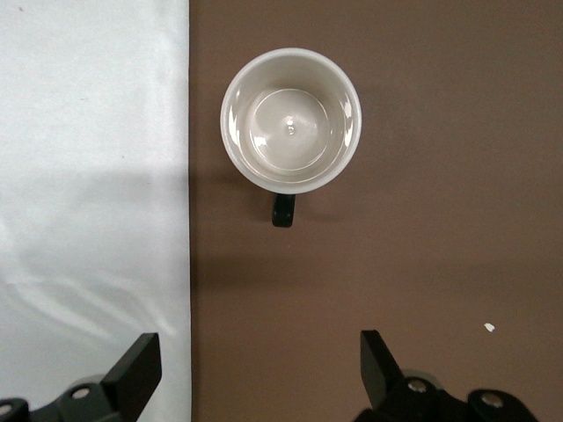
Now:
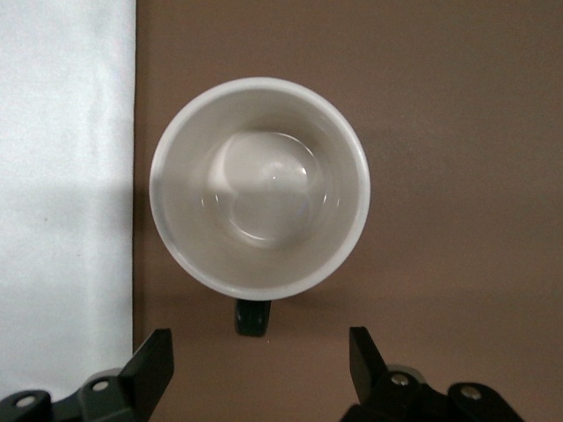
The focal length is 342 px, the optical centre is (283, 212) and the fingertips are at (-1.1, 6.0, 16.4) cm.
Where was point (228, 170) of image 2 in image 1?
[259, 116]
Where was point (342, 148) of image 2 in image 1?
[343, 95]
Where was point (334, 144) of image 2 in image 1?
[338, 96]
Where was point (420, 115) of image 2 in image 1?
[402, 75]
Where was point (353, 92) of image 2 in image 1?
[352, 58]
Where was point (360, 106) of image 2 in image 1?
[356, 68]
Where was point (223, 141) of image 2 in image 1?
[257, 95]
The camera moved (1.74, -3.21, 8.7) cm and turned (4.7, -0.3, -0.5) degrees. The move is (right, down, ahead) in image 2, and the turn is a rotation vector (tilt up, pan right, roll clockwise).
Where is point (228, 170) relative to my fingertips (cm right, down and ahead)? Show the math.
In image 1: (259, 116)
Lens distortion: small
Corrected for the turn = (259, 116) rotated by (-4.7, 0.3, 0.5) degrees = (262, 145)
Disparity in x = 262 - 228 = 34 px
Pixels from centre = 262 - 283 = -21 px
Depth = (focal length × move right - pixels from centre × move ahead) / disparity = (342 × 1.74 - (-21) × 8.7) / 34 = (595.08 - (-182.7)) / 34 = 777.78 / 34 = 22.9 cm
Right of the camera = (x - centre x) × depth / focal length = (228 - 283) × 22.9 / 342 = -3.7 cm
Down from the camera = (y - centre y) × depth / focal length = (170 - 212) × 22.9 / 342 = -2.8 cm
From the fingertips = (right, down, depth) - fingertips = (-3.7, -2.8, 22.9) - (-1.1, 6.0, 16.4) = (-2.6, -8.8, 6.5) cm
Between the fingers? no
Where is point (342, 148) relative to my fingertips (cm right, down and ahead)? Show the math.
In image 1: (343, 95)
Lens distortion: small
Corrected for the turn = (343, 95) rotated by (-4.7, 0.3, 0.5) degrees = (344, 126)
Disparity in y = 126 - 148 = -22 px
Pixels from centre = 126 - 212 = -86 px
Depth = (focal length × move down - pixels from centre × move ahead) / disparity = (342 × (-3.21) - (-86) × 8.7) / (-22) = (-1097.82 - (-748.2)) / (-22) = -349.62 / (-22) = 15.9 cm
Right of the camera = (x - centre x) × depth / focal length = (342 - 283) × 15.9 / 342 = 2.7 cm
Down from the camera = (y - centre y) × depth / focal length = (148 - 212) × 15.9 / 342 = -3.0 cm
From the fingertips = (right, down, depth) - fingertips = (2.7, -3.0, 15.9) - (-1.1, 6.0, 16.4) = (3.8, -9.0, -0.5) cm
Between the fingers? no
